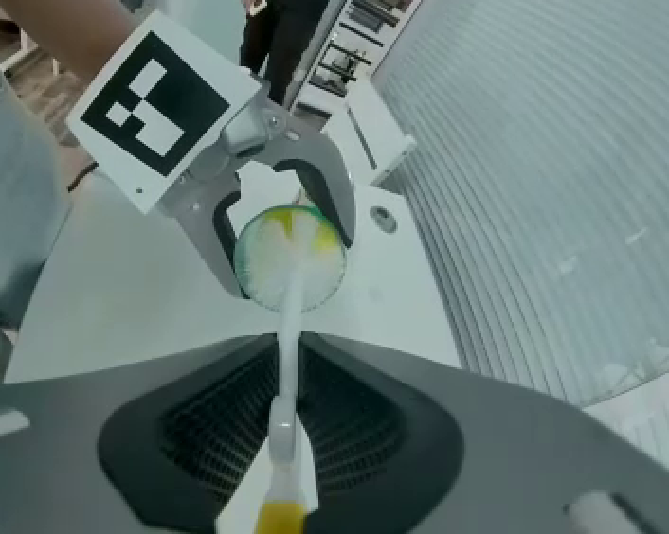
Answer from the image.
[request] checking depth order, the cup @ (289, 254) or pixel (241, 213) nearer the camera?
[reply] The cup @ (289, 254)
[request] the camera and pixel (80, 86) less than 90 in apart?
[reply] Yes
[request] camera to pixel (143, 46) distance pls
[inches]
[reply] Roughly 3.1 in
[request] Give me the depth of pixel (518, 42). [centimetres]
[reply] Roughly 44.8 cm
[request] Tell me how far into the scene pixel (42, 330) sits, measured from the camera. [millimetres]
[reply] Roughly 208 mm
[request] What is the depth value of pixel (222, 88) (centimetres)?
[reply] Roughly 11.0 cm
